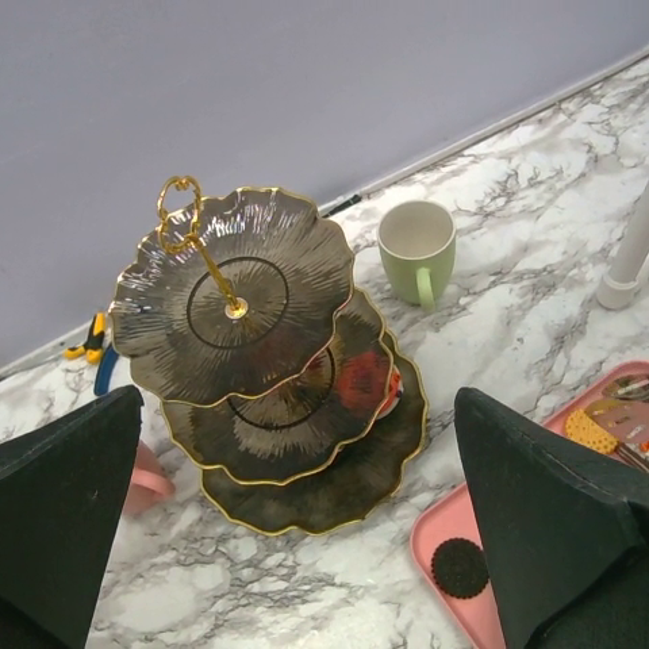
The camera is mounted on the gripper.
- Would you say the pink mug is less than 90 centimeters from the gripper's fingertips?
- yes
